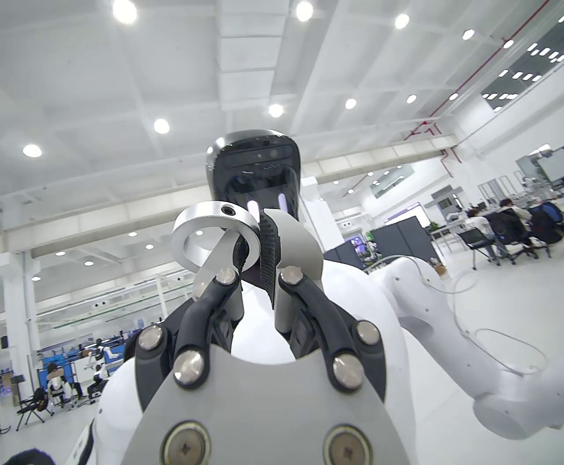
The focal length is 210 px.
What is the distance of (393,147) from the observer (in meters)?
5.741

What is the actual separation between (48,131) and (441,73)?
738.1cm

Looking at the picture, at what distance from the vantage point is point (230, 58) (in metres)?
2.910

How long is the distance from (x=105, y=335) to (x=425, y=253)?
24.214 ft

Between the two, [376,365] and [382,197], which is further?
[382,197]

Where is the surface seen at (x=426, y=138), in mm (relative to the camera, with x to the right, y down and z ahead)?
(4416, -2469, 5712)

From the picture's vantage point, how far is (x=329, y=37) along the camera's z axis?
9.675 feet

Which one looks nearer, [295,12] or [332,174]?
[295,12]

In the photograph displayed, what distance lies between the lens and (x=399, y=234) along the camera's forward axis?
3.211m

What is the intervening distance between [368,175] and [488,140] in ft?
9.246

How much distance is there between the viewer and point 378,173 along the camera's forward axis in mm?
6186

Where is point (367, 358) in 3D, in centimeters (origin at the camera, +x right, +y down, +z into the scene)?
(3.0, 4.2, 6.3)

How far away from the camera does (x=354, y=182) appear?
245.48 inches

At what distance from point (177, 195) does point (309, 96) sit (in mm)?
3324

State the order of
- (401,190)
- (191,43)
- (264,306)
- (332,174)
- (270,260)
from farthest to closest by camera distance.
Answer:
(401,190)
(332,174)
(191,43)
(264,306)
(270,260)

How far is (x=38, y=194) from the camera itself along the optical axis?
3.676 m

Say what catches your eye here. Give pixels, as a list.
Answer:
- silver metal ring collar [207,214]

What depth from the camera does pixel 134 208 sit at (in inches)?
171.45
